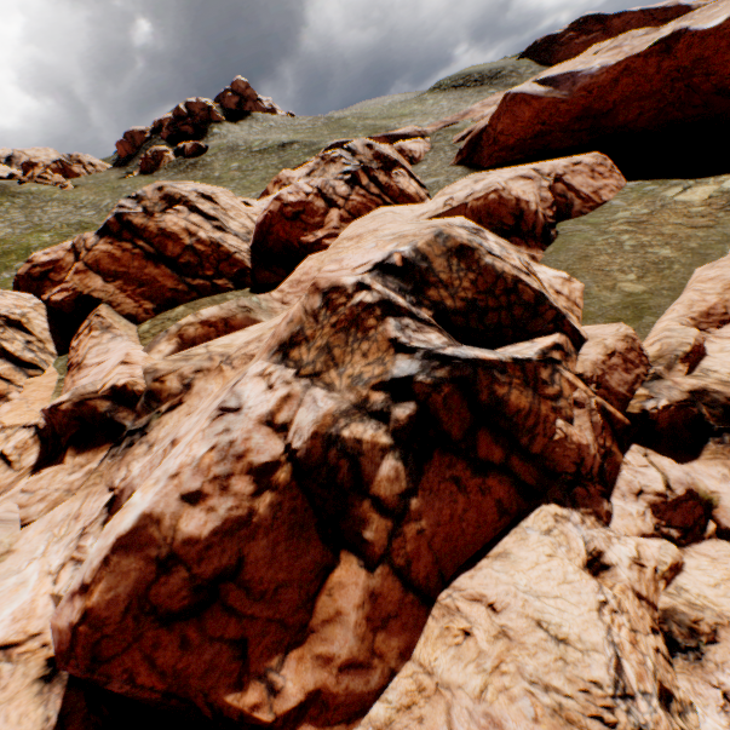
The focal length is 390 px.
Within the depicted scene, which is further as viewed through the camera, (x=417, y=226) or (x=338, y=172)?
(x=338, y=172)

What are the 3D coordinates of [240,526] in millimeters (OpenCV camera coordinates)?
(-2478, 3195, 7640)

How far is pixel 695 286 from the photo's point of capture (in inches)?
543

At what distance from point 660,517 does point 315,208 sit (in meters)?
26.3

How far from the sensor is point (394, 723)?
6.55 m

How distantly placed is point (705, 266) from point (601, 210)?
40.3 ft

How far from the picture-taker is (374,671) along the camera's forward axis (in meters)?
7.00

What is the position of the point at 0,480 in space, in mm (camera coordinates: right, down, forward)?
(-15283, 4825, 16112)

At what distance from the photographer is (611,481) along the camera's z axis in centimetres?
1004

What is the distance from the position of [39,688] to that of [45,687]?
107 millimetres

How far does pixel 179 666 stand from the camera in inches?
281

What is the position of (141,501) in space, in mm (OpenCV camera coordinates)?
(-4272, 2608, 7335)

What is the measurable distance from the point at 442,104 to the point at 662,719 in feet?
242

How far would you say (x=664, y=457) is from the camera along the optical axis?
1005 centimetres

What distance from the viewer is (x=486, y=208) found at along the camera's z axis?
21.7m

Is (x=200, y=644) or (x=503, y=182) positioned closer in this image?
(x=200, y=644)

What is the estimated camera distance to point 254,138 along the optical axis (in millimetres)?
65588

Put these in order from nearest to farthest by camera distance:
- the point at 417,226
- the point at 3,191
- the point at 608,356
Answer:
1. the point at 608,356
2. the point at 417,226
3. the point at 3,191

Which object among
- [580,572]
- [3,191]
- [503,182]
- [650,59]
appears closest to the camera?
[580,572]

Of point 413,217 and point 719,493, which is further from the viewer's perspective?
point 413,217

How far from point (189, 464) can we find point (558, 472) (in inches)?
329

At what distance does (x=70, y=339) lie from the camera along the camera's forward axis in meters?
26.2

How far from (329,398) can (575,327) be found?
308 inches
